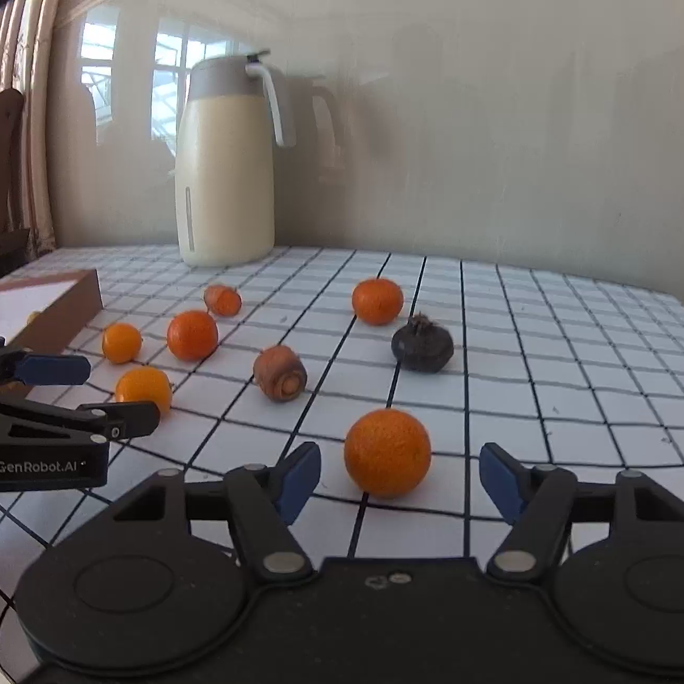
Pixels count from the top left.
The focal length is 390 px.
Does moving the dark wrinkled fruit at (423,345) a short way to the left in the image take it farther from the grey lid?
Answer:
no
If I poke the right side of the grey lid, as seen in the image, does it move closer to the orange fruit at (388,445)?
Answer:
no
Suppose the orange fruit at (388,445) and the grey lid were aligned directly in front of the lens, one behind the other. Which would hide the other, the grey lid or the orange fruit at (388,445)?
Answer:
the orange fruit
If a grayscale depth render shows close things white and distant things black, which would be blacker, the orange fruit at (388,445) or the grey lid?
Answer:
the grey lid
